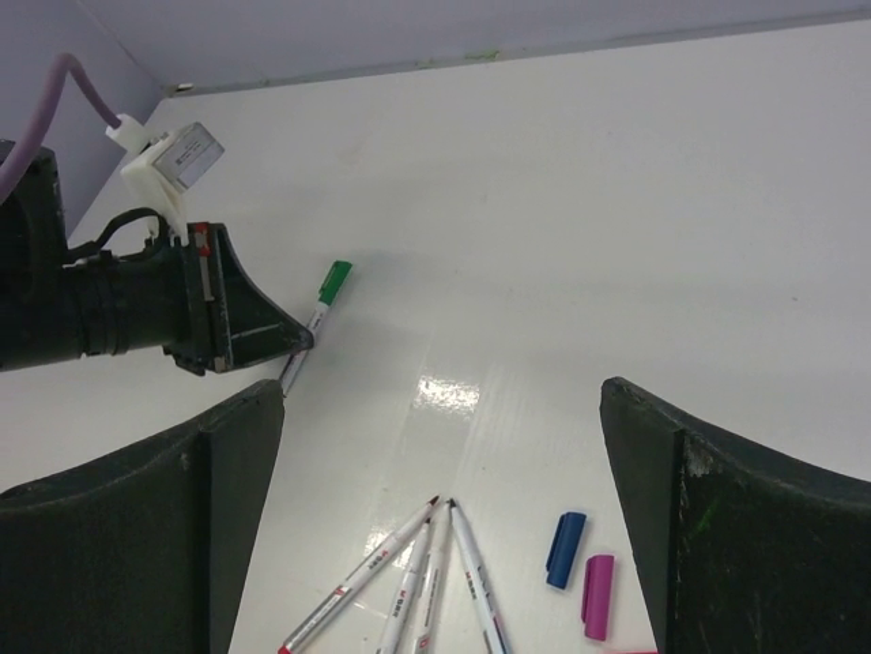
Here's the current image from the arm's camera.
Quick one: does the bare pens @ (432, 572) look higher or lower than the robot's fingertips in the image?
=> Lower.
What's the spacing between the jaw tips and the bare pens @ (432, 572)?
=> About 20.3cm.
